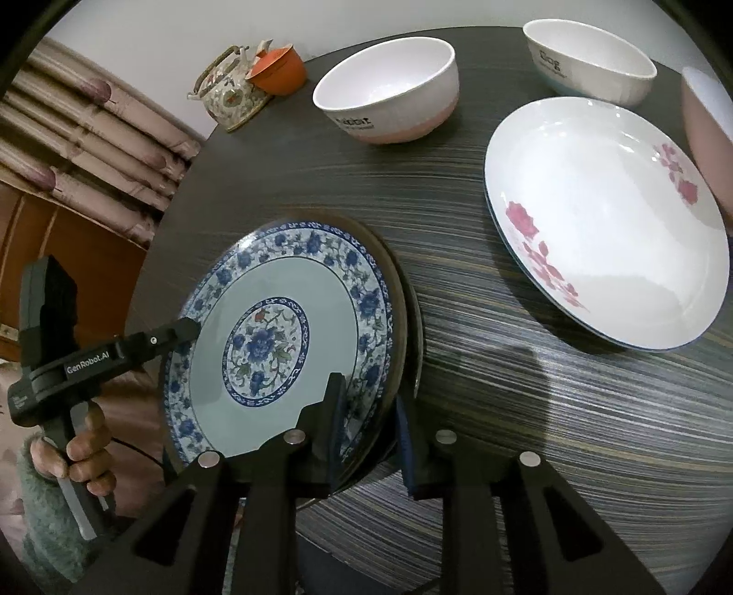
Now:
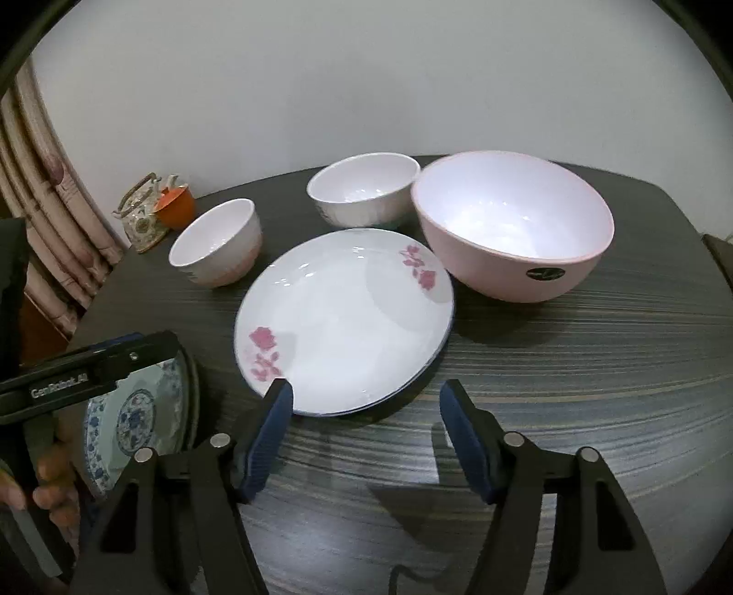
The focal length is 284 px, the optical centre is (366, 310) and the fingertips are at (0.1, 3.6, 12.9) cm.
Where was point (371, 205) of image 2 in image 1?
[618, 80]
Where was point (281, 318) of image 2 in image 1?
[533, 192]
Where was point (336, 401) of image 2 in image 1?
[635, 324]
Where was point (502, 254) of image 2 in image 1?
out of view
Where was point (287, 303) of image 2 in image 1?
[535, 172]
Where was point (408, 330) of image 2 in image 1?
[686, 247]
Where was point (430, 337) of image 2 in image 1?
[709, 263]
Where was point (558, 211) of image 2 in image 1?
out of view
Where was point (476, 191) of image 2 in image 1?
out of view
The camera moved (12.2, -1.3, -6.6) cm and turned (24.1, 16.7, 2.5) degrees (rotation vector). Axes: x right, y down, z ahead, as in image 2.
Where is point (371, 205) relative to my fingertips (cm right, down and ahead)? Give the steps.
Match in image 1: (618, 80)
Lens distortion: too large to triangulate
Depth ≈ 23.3 cm
Right of the camera ≈ 0.5 cm
Down from the camera ≈ -9.0 cm
From the fingertips = (right, down, depth) - fingertips = (0.5, -9.0, 23.3) - (0.1, 3.6, 12.9) = (0.4, -12.6, 10.4) cm
Between the fingers? no
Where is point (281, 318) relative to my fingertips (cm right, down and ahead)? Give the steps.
Match in image 1: (533, 192)
Lens distortion: too large to triangulate
Depth ≈ 23.6 cm
Right of the camera ≈ -7.3 cm
Down from the camera ≈ 0.7 cm
From the fingertips = (right, down, depth) - fingertips = (-7.3, 0.7, 23.6) - (0.1, 3.6, 12.9) = (-7.4, -2.9, 10.7) cm
Between the fingers? no
